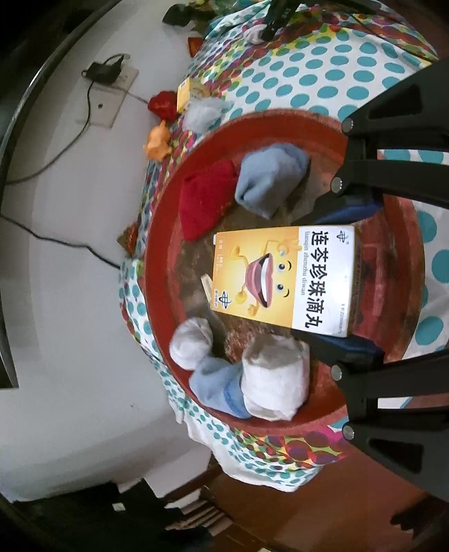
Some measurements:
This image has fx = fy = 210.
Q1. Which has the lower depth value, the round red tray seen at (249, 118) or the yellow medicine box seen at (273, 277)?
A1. The yellow medicine box, by the look of it.

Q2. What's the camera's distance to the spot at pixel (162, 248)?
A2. I'd say 30.1 cm.

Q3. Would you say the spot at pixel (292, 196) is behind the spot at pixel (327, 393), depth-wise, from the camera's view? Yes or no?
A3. yes

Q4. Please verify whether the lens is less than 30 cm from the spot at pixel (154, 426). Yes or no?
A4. no

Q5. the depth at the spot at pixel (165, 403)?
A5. Estimated at 62.6 cm.

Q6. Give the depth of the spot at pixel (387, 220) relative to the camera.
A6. Around 12.6 cm.

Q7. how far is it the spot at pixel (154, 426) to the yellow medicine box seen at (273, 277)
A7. roughly 81.8 cm

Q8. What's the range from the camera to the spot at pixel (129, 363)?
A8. It's about 48.7 cm away.

